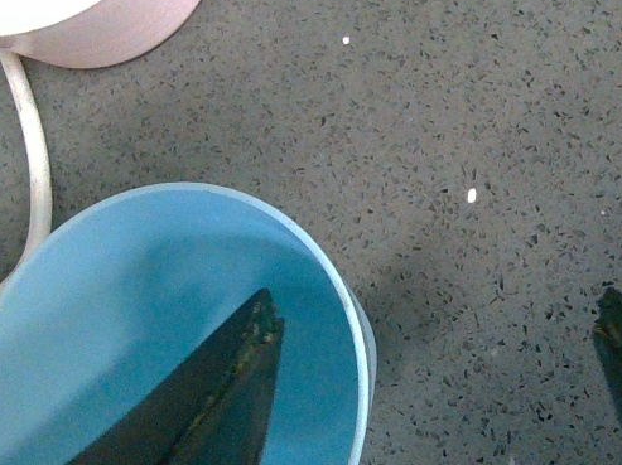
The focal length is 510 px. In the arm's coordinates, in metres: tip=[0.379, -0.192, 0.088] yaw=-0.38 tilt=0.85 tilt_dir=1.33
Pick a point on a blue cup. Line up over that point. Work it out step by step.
Blue cup: at (128, 286)
Spot straight below the gripper: (435, 321)
Gap right in the image ≈ -0.074 m
Gap up in the image ≈ 0.003 m
Image right, in the arm's axes = (cos(yaw), sin(yaw)) = (cos(-0.38), sin(-0.38)) = (0.929, -0.371)
Image up, in the arm's axes = (-sin(yaw), cos(yaw)) = (0.371, 0.929)
Move = gap right × image right + gap up × image up = -0.074 × (0.929, -0.371) + 0.003 × (0.371, 0.929) = (-0.068, 0.030) m
Target = tip + move = (0.379, -0.192) + (-0.068, 0.030) = (0.311, -0.162) m
Distance to move = √((-0.068)² + 0.030²) = 0.074 m
Lined up before moving (within 0.02 m)? 0.074 ≥ 0.02, so no
